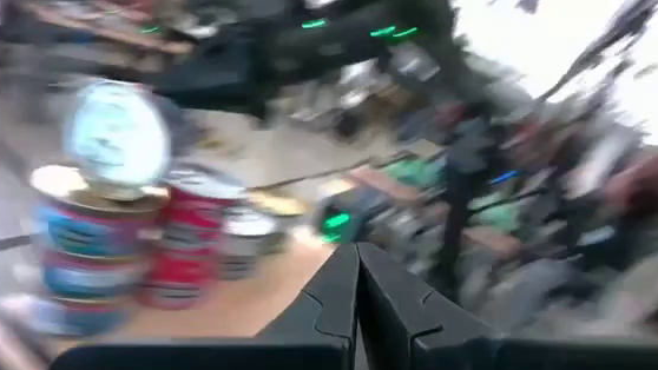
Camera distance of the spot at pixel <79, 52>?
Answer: 306 centimeters
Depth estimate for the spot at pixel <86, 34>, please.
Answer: 285 centimeters
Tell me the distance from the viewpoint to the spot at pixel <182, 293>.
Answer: 36 centimeters
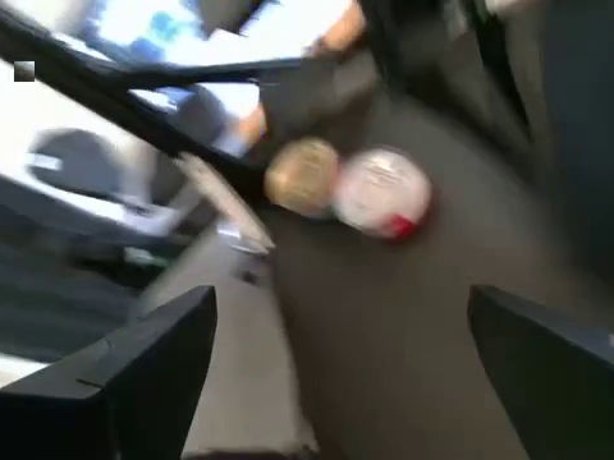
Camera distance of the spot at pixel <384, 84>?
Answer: 19 centimeters
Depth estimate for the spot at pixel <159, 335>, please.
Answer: 7 centimeters
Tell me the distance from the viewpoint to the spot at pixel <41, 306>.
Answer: 182 centimeters
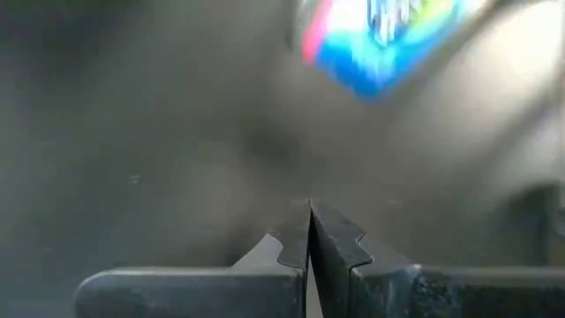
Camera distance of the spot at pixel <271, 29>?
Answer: 22 centimeters
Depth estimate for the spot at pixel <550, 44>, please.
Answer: 33 centimeters
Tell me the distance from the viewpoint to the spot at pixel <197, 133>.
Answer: 18 centimeters
